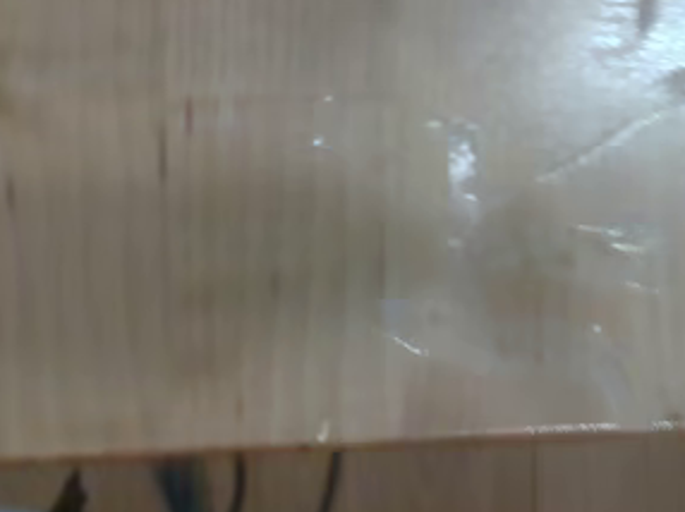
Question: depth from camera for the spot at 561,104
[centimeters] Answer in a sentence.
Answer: In this image, the depth of the spot at 561,104 is roughly 27.8 cm.

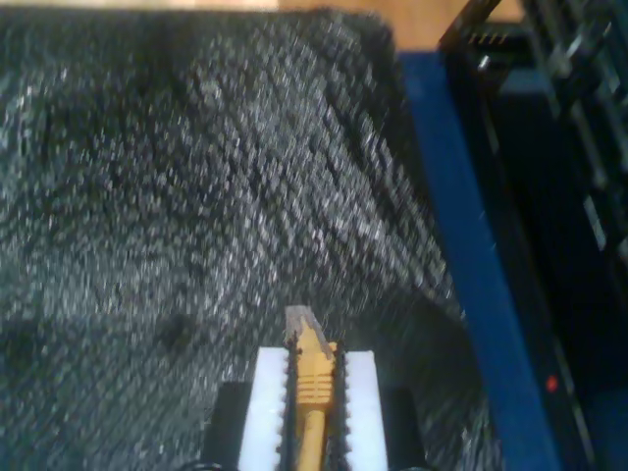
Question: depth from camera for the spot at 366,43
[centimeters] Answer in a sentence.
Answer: In this image, the depth of the spot at 366,43 is roughly 54.0 cm.

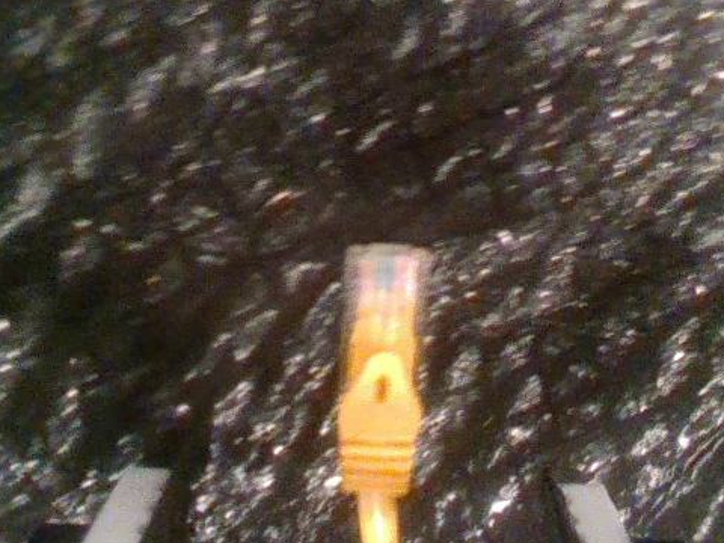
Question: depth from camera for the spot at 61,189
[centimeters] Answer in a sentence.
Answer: In this image, the depth of the spot at 61,189 is roughly 12.5 cm.

